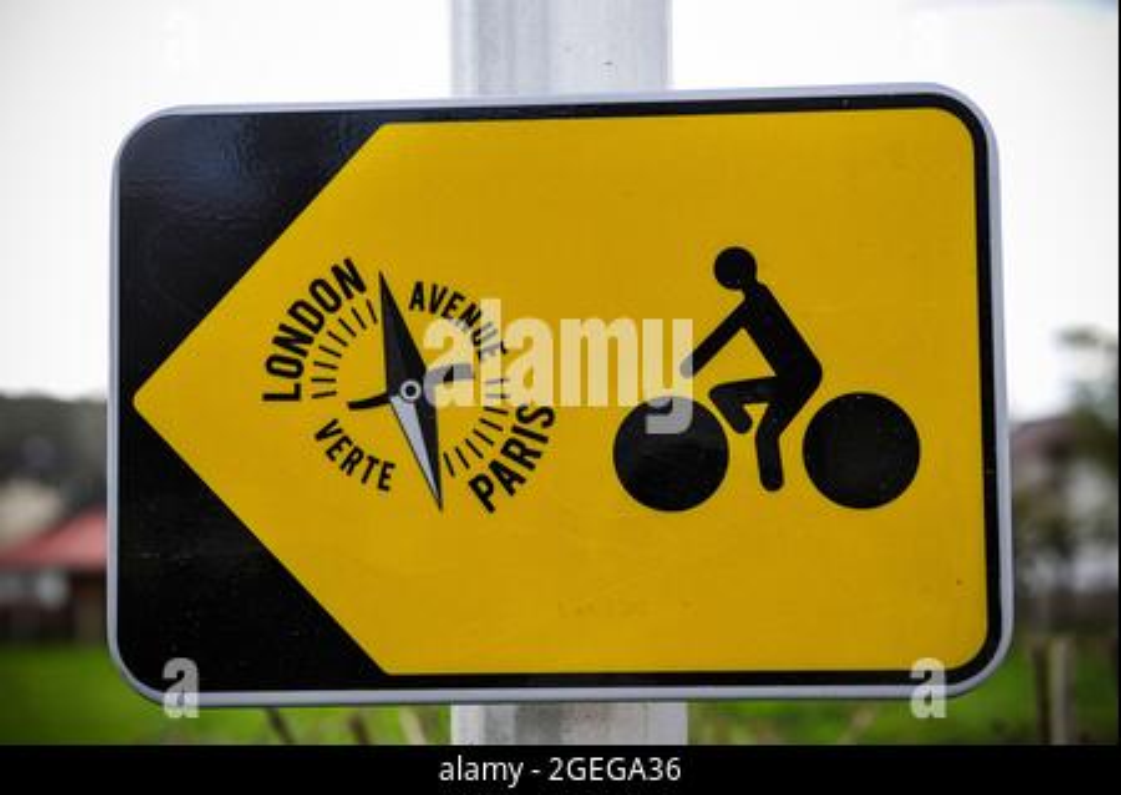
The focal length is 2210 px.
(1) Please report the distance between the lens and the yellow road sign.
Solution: 0.744 meters
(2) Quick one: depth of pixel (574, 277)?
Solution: 0.748 meters
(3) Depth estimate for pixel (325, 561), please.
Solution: 0.746 meters
